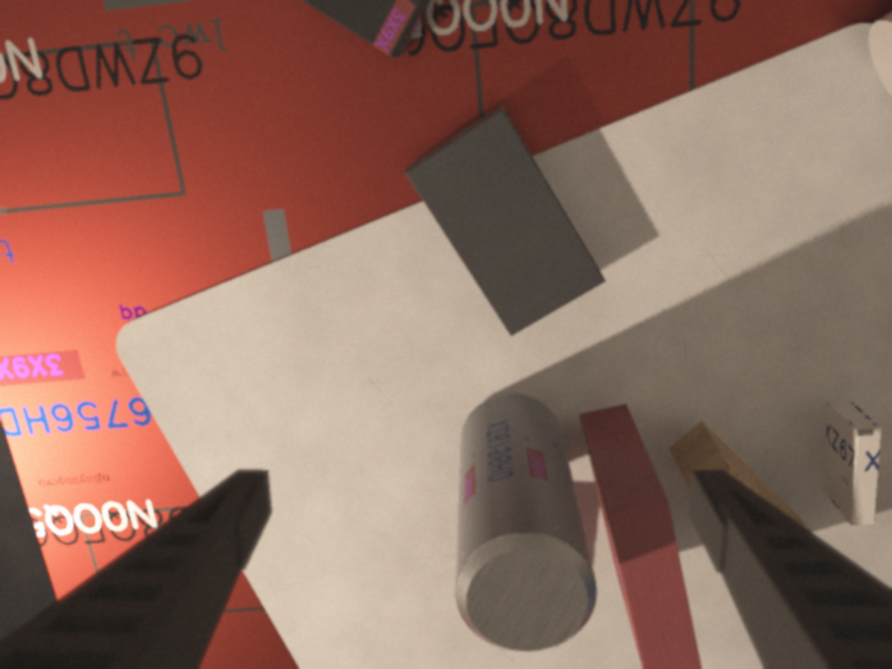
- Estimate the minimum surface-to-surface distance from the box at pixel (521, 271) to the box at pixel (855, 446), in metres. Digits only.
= 0.138
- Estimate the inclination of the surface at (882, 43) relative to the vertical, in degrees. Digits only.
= 0
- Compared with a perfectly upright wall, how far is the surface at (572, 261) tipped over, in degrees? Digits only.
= 90
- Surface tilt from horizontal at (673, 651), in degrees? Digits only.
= 0
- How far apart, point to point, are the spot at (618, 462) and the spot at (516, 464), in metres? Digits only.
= 0.053
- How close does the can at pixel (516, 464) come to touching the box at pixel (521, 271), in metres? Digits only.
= 0.037
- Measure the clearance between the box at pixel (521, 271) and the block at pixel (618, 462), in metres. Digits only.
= 0.062
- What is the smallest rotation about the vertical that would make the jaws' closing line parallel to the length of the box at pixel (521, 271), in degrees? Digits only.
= 58
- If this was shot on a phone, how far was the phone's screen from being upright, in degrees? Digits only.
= 70
